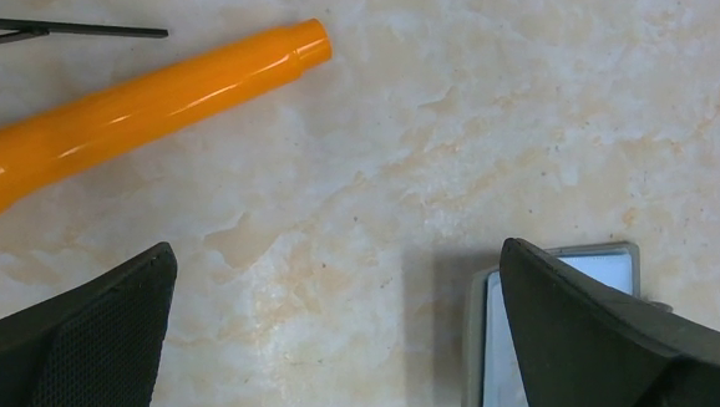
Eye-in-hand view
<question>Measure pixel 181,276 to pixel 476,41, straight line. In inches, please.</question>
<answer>Close to 9.0 inches.</answer>
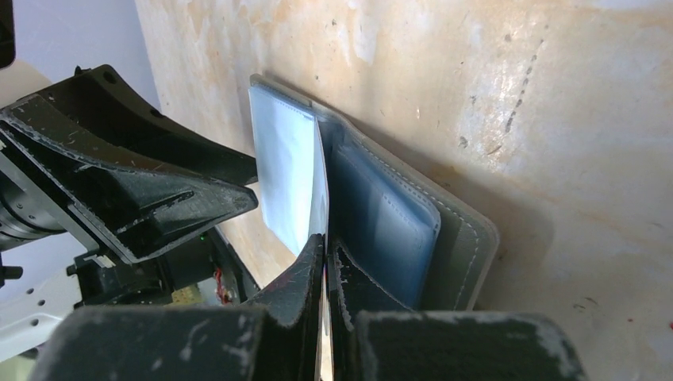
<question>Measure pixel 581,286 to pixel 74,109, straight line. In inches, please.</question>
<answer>Close to 9.7 inches.</answer>
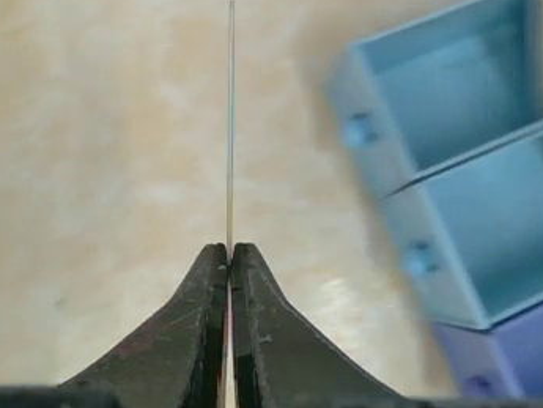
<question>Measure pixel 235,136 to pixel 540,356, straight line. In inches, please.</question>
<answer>Close to 8.6 inches.</answer>
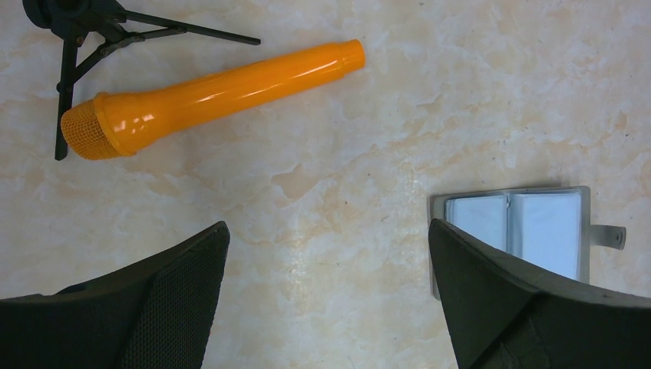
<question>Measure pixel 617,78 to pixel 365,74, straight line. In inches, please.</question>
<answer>Close to 10.7 inches.</answer>
